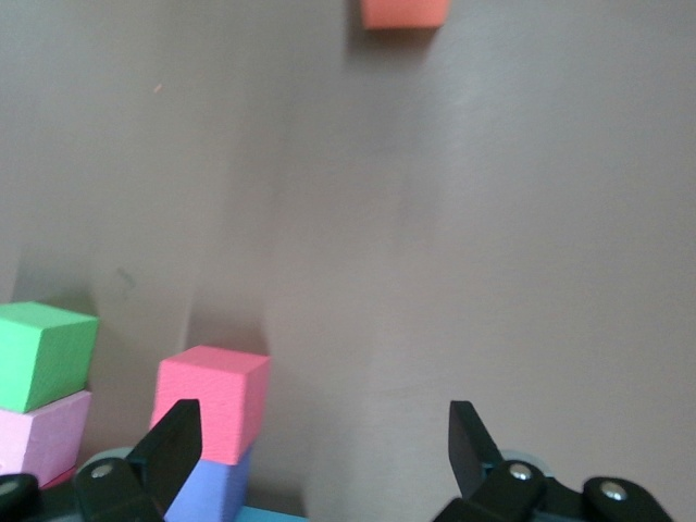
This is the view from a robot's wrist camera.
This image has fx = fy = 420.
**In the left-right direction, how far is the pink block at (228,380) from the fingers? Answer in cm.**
left 6.8

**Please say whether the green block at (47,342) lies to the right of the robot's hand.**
No

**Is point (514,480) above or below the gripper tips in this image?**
Below

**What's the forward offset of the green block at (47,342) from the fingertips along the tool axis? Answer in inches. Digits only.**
4.9

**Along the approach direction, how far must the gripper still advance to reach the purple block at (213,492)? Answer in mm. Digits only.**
97

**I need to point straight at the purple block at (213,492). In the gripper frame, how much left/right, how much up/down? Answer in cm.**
left 7.8; down 9.2

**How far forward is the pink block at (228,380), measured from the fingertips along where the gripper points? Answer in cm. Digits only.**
10.1

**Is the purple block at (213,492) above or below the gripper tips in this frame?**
Below

